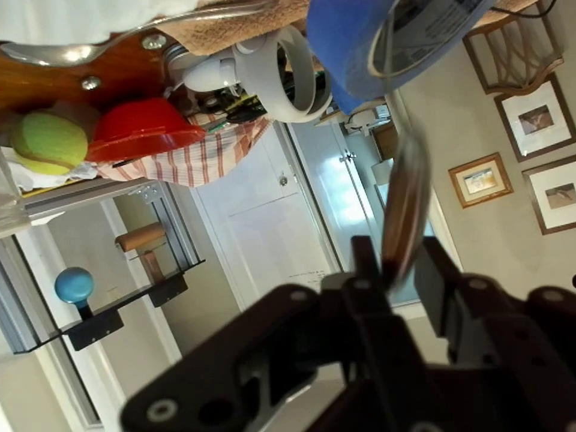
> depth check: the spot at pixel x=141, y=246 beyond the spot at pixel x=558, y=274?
No
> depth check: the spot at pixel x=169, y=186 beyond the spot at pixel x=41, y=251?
No
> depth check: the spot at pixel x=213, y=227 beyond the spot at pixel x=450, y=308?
Yes
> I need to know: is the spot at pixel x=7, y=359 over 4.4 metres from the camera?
No
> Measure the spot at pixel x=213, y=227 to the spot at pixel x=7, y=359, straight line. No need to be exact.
Around 1.7 metres
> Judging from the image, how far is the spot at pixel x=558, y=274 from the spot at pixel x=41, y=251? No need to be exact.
Around 3.0 metres
